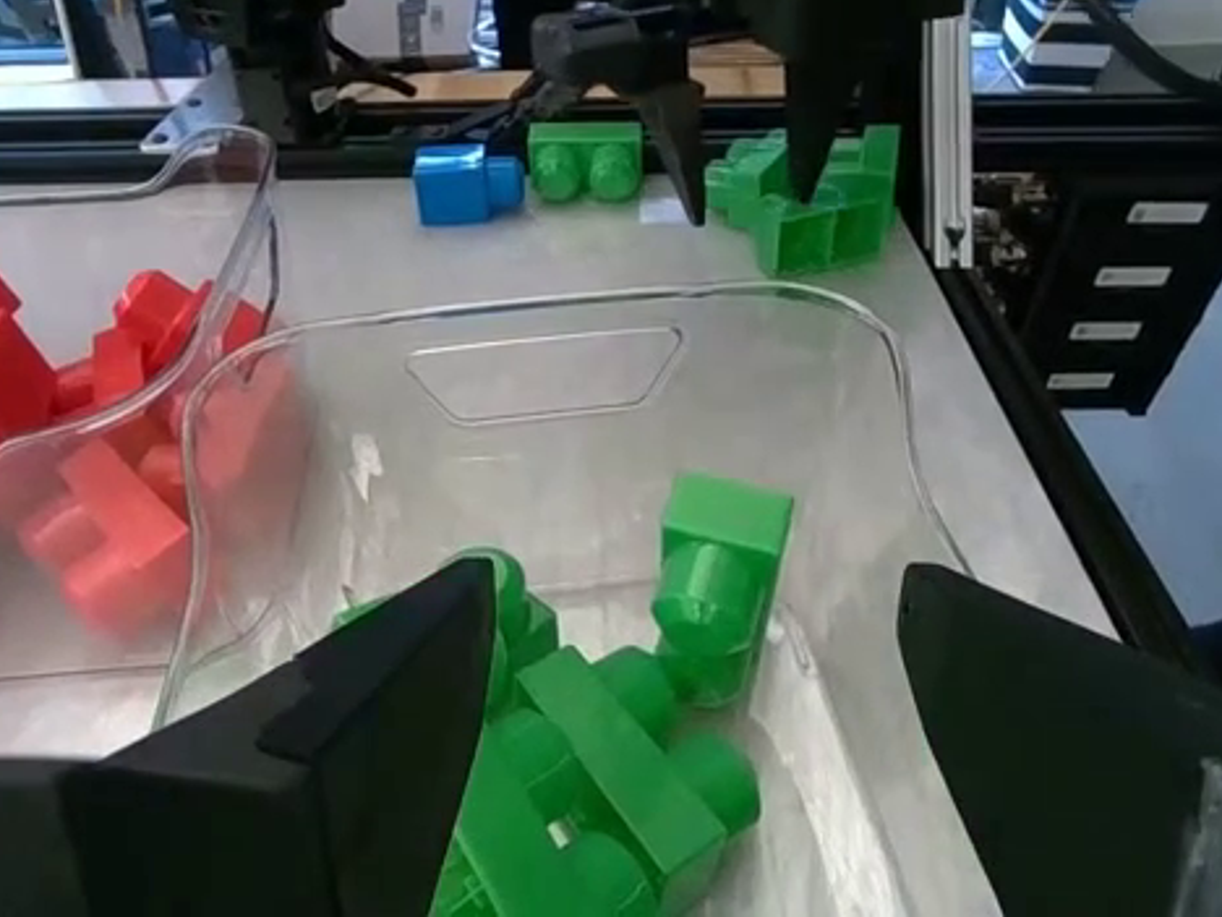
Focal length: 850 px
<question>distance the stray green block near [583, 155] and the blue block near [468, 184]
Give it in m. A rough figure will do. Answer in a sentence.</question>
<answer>The real-world distance between the stray green block near [583, 155] and the blue block near [468, 184] is approximately 0.07 metres.</answer>
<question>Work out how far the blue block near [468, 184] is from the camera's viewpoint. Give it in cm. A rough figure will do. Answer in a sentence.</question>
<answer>The blue block near [468, 184] appears at a camera distance of 46 centimetres.</answer>
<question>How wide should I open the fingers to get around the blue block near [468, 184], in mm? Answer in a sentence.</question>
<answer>To fit around the blue block near [468, 184], the fingers should spread 57 millimetres.</answer>
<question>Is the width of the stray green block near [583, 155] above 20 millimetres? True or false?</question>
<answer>true</answer>
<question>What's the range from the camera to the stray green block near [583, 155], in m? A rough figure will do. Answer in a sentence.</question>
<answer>The stray green block near [583, 155] is at a depth of 0.47 metres.</answer>
